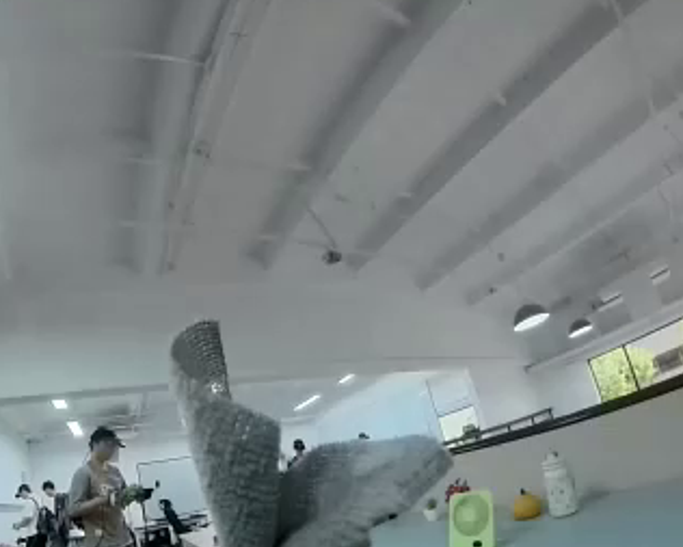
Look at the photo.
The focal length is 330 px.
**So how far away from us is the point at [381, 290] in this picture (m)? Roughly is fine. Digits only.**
5.0

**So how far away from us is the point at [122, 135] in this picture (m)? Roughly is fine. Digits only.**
2.1

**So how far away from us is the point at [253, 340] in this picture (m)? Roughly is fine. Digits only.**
3.3

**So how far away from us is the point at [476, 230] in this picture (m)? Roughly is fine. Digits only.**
4.9

